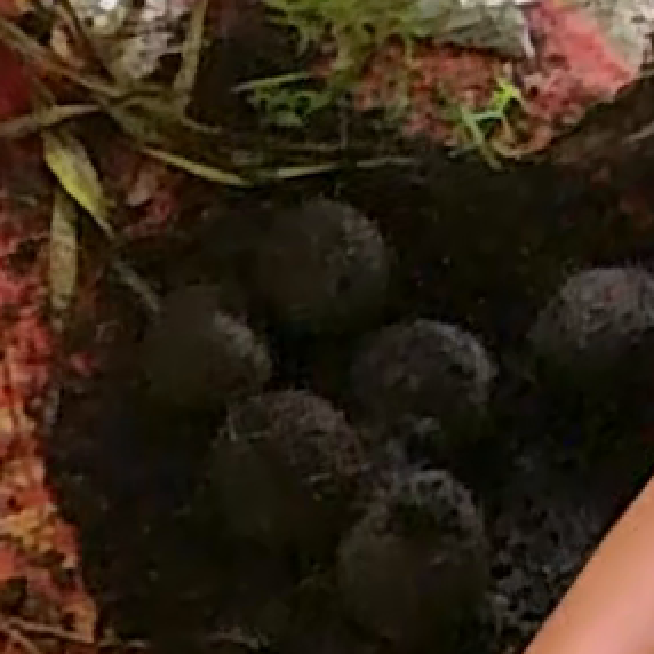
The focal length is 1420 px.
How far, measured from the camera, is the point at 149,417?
0.635m

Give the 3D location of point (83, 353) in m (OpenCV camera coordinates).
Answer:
(-0.112, 0.012, 0.657)

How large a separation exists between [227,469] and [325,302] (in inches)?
3.31

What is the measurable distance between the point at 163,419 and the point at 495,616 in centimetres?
16.3

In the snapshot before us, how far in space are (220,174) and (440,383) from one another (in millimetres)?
170

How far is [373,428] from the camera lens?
597mm

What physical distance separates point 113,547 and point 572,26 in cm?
39.6

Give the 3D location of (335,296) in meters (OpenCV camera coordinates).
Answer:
(0.003, -0.014, 0.636)

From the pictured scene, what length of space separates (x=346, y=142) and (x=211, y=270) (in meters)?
0.101

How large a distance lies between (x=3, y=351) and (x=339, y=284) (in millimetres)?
158

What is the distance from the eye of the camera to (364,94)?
2.513 feet

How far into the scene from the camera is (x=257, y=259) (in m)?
0.655

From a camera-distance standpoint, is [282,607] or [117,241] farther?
[117,241]

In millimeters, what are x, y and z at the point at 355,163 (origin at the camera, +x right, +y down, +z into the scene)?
(14, -80, 692)

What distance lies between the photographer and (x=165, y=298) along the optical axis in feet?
2.159

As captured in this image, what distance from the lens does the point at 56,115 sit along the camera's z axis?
707 mm

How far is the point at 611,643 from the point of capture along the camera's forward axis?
0.387m

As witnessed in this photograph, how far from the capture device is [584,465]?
63.8cm

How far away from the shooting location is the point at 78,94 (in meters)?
0.722
